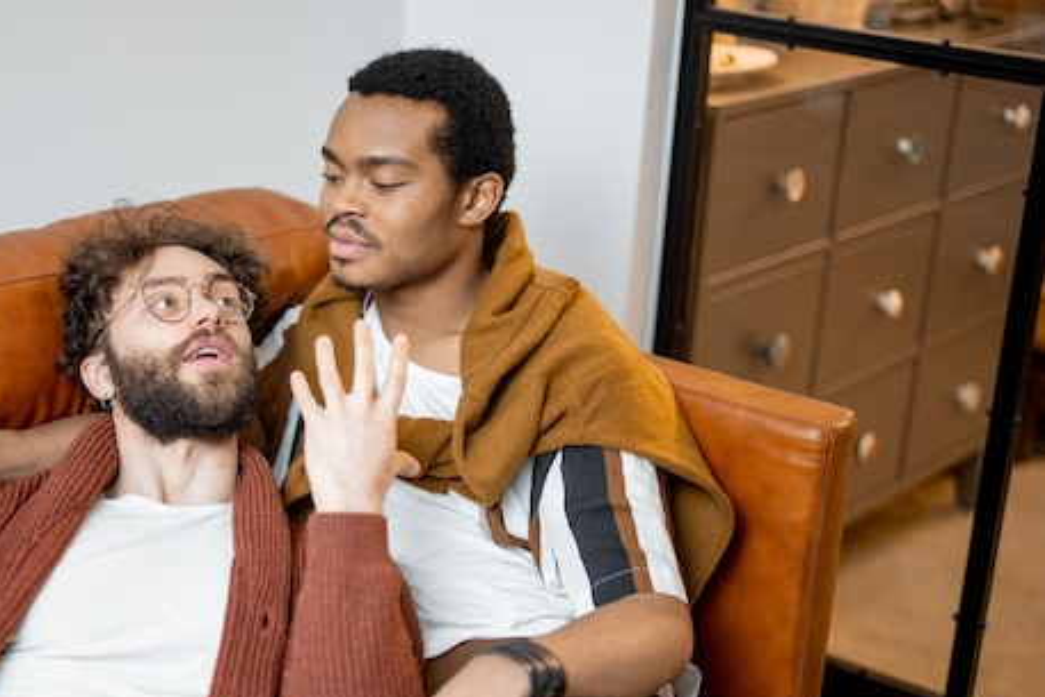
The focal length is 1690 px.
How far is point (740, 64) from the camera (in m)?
2.66
